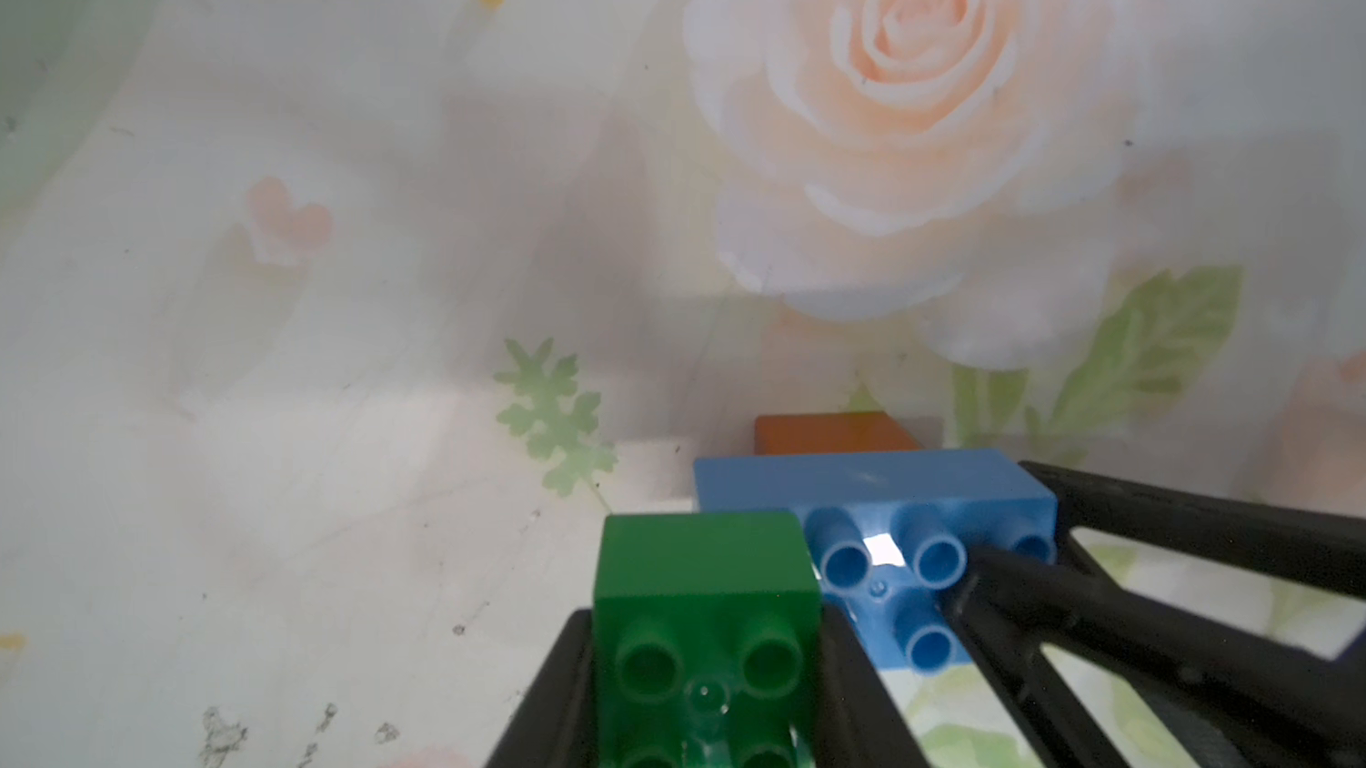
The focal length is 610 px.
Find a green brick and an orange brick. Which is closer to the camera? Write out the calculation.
Green brick: at (708, 587), depth: about 8.3 cm
Orange brick: at (853, 432), depth: about 14.3 cm
Depths: 8.3 < 14.3
Closer to the camera: green brick
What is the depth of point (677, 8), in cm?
12.8
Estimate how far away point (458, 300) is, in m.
0.133
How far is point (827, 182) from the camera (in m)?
0.137
